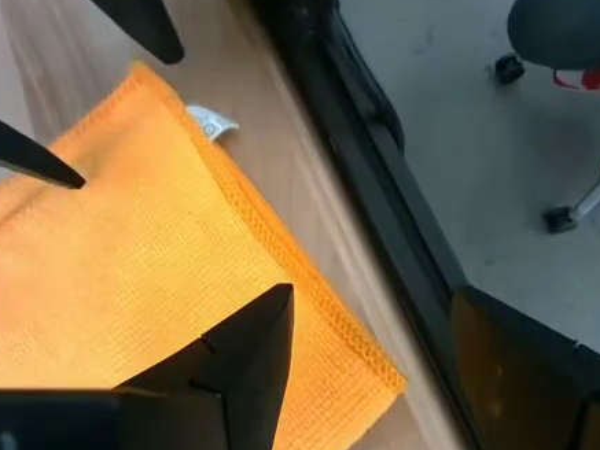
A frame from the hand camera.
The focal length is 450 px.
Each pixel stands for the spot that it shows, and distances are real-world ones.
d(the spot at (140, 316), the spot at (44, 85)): 10.8 cm
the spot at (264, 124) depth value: 17.2 cm
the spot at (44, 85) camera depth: 19.2 cm
